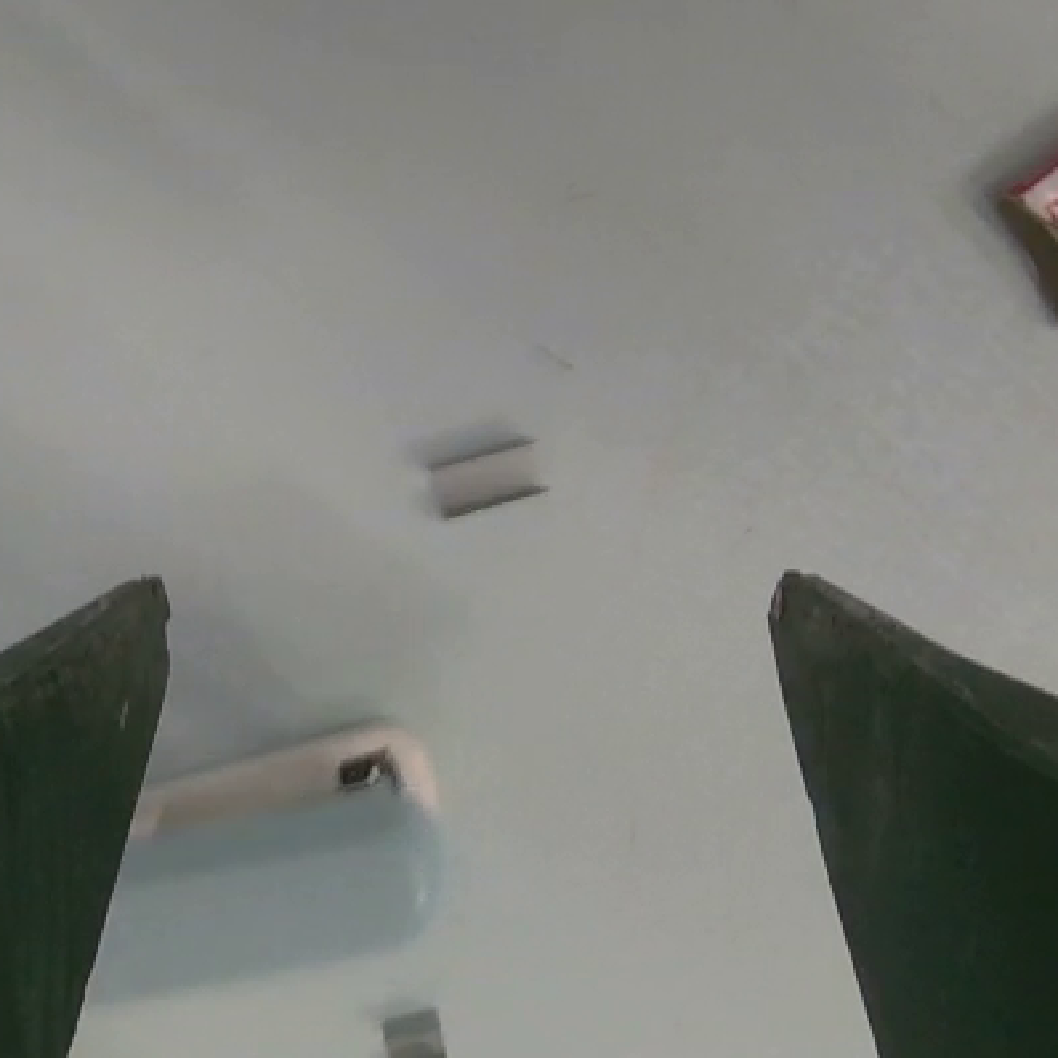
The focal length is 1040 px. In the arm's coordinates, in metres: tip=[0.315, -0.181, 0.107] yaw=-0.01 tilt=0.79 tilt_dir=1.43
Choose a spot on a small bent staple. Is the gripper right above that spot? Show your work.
Small bent staple: pixel (474, 485)
Where the gripper would land: (418, 490)
Error right in the image ≈ 0.013 m
Error up in the image ≈ 0.001 m
Image right, in the arm's axes = (cos(yaw), sin(yaw)) = (cos(-0.01), sin(-0.01)) = (1.000, -0.010)
Image up, in the arm's axes = (-sin(yaw), cos(yaw)) = (0.010, 1.000)
Move = error right * image right + error up * image up = 0.013 * (1.000, -0.010) + 0.001 * (0.010, 1.000) = (0.013, 0.001) m
Goal = tip + move = (0.315, -0.181) + (0.013, 0.001) = (0.328, -0.180) m
Length of the move = sqrt(0.013^2 + 0.001^2) = 0.013 m
Lined up (within 0.02 m)? 0.013 < 0.02, so yes
